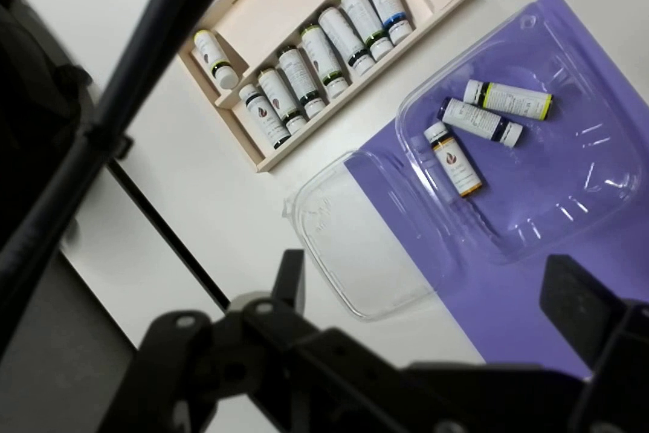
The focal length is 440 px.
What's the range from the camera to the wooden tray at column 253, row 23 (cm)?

about 49.5 centimeters

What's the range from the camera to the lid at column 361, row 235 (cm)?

about 50.0 centimeters

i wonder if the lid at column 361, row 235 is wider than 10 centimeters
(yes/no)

yes

